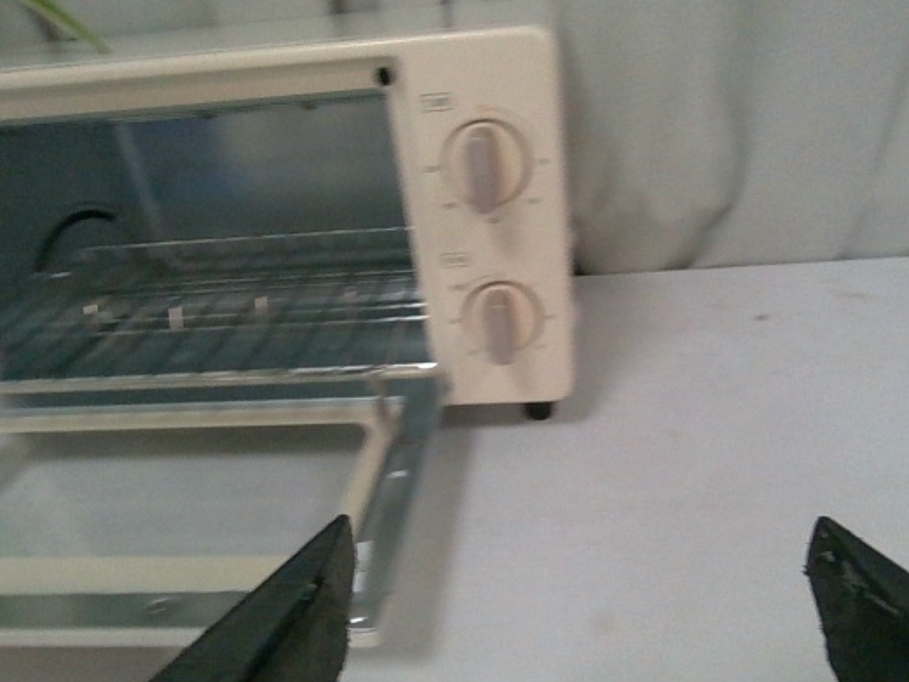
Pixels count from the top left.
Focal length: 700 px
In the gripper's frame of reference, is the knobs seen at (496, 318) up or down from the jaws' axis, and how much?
6.7 centimeters down
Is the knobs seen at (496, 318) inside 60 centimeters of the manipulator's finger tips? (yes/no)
yes
